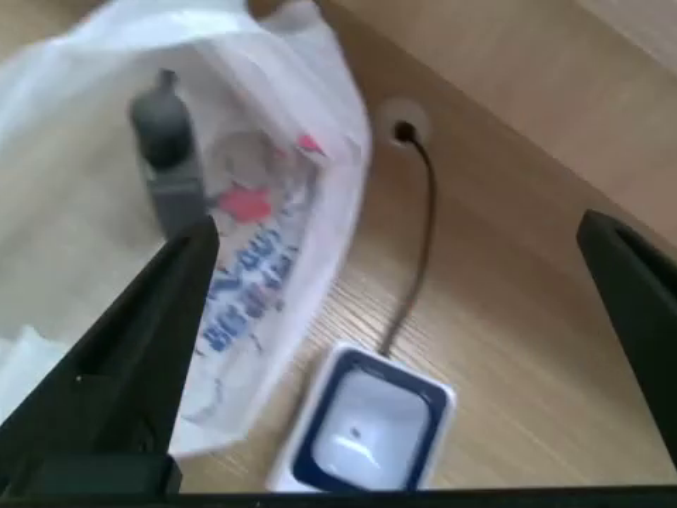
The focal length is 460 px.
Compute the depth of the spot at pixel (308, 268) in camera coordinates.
31.6 centimetres.

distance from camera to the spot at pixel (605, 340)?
44.3 centimetres.

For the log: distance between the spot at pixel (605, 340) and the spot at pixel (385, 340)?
22.9 centimetres.

